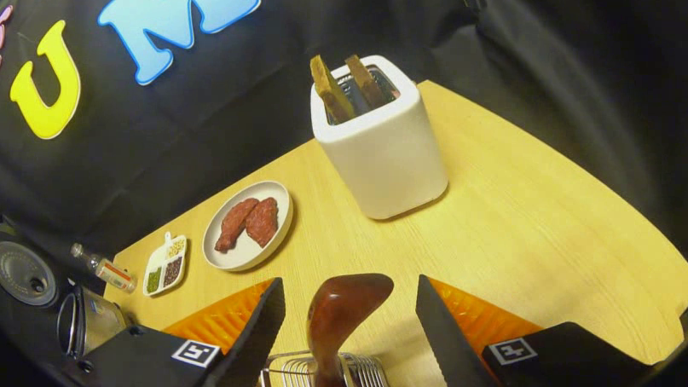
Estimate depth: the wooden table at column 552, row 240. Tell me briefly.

I'd estimate 21.5 cm.

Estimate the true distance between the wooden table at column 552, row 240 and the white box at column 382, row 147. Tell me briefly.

Estimated: 20.8 cm.

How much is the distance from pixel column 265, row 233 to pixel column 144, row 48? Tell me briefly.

roughly 53.2 cm

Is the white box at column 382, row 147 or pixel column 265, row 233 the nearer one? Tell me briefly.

Closer: the white box at column 382, row 147

